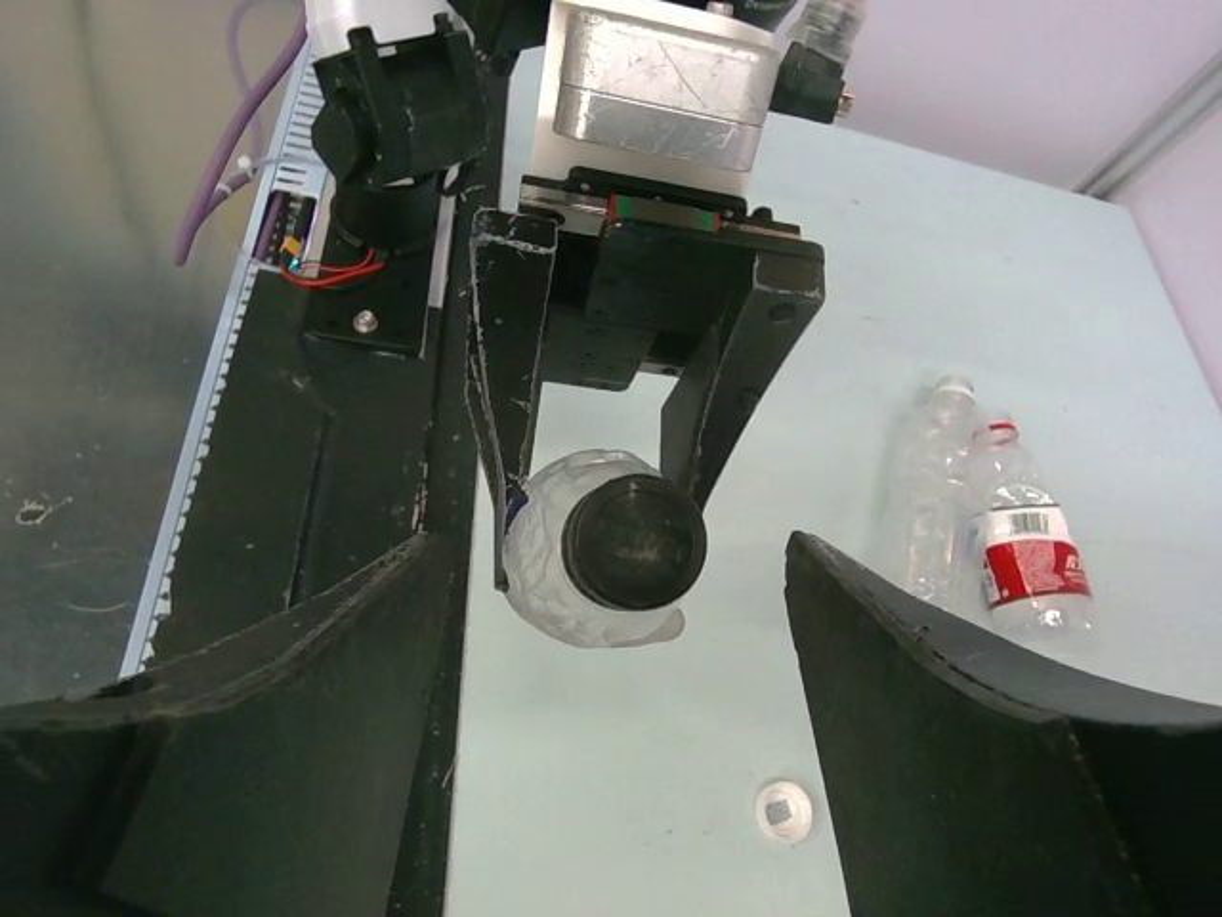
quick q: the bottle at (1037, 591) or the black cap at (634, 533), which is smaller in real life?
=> black cap
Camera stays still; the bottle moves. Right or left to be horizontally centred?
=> left
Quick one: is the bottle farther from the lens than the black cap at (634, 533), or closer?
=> farther
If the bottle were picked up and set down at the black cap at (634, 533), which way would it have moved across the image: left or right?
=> left
